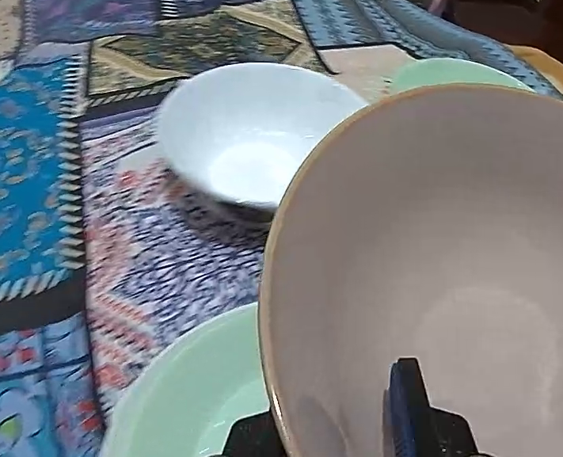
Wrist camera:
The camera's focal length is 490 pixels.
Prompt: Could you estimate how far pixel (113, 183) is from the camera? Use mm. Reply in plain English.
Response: The depth of pixel (113, 183) is 320mm.

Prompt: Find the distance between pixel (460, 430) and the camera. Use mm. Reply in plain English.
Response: Seen from the camera, pixel (460, 430) lies at a depth of 84mm.

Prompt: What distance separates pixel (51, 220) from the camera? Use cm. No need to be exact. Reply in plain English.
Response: Along the camera's viewing axis, pixel (51, 220) is 31cm out.

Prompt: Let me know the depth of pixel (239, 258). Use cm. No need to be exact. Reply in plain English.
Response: Looking through the camera, pixel (239, 258) is about 28cm away.

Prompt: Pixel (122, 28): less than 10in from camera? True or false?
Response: false

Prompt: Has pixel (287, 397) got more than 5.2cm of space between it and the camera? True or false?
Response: true

